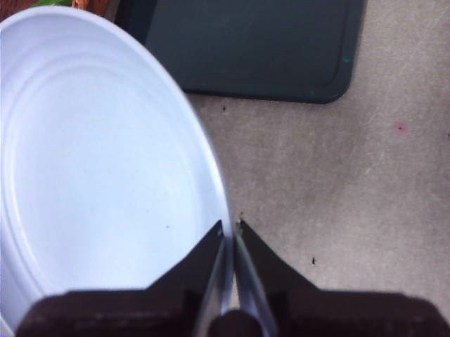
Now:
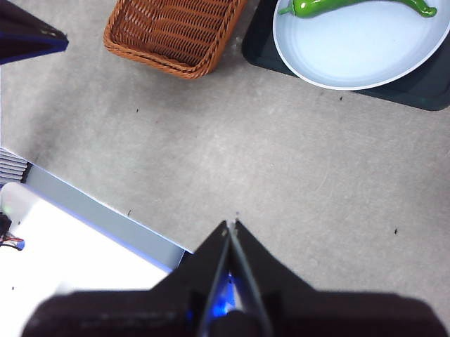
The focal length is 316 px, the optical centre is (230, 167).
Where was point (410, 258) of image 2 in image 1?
hidden
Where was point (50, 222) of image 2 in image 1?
out of view
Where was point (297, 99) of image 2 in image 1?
hidden
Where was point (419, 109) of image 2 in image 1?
[311, 105]
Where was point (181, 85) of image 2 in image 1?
hidden
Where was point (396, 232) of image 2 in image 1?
[314, 261]
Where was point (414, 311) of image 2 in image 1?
on the gripper
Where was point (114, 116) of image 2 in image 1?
out of view
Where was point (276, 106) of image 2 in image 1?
hidden
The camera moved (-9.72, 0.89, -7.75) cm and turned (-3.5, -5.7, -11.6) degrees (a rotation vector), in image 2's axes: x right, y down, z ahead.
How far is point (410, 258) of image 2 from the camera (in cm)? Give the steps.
Match in image 1: hidden, so can't triangulate
Estimated depth ~ 33.2 cm
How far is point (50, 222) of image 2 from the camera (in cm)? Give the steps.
Match in image 1: out of view, so can't triangulate
Estimated depth ~ 57.9 cm
